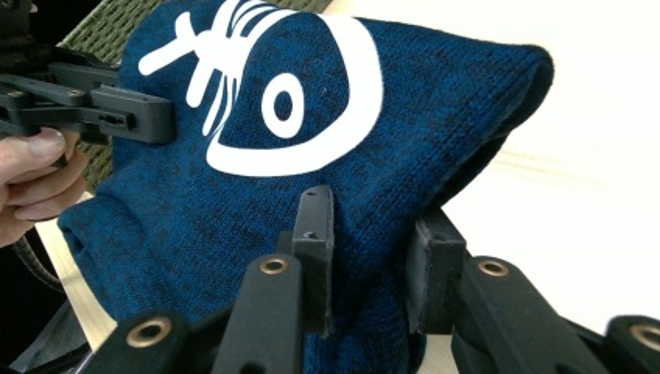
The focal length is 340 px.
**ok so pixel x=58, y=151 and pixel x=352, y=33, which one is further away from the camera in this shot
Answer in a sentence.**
Comparing pixel x=58, y=151 with pixel x=352, y=33, the object at greater depth is pixel x=58, y=151.

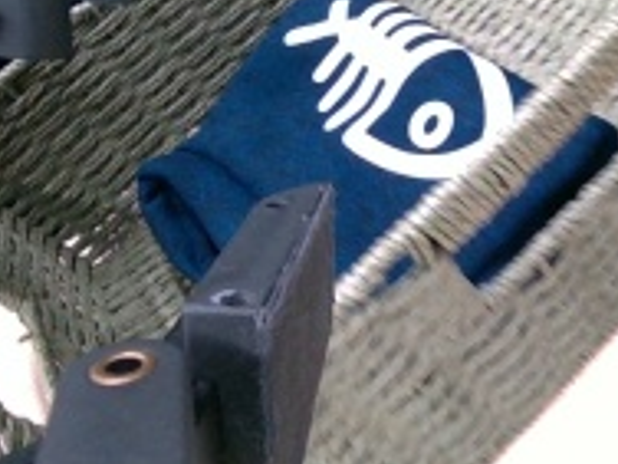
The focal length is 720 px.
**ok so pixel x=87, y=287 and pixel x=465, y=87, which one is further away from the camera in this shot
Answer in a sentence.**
Comparing pixel x=87, y=287 with pixel x=465, y=87, the object at greater depth is pixel x=87, y=287.

